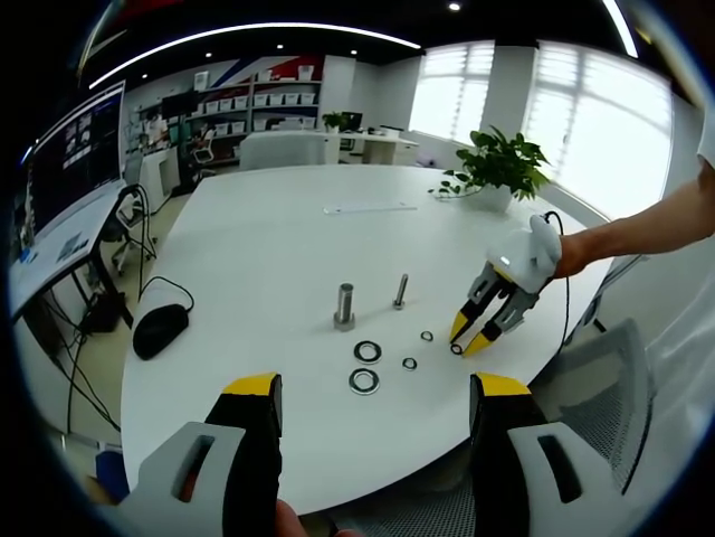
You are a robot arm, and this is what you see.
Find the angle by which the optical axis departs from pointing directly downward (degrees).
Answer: 53
